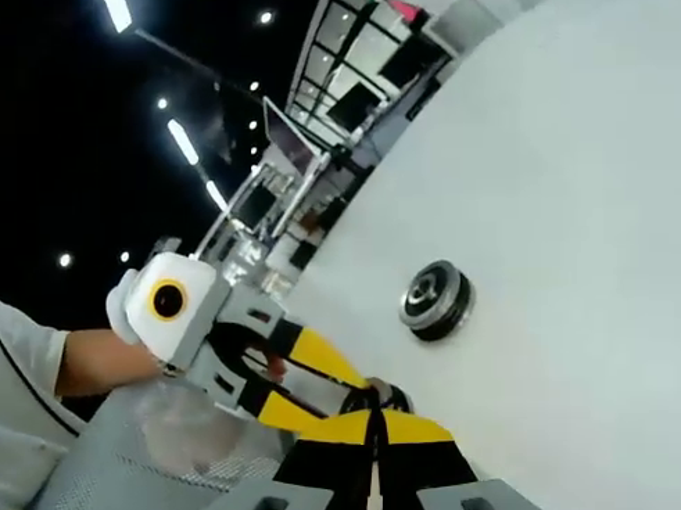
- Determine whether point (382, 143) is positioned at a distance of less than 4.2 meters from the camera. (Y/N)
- Y
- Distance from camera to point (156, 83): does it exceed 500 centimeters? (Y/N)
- N
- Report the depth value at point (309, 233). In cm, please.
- 416 centimeters
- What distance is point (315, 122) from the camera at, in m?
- 4.94 meters
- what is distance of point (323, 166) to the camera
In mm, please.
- 733 millimeters
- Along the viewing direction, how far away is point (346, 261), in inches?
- 16 inches
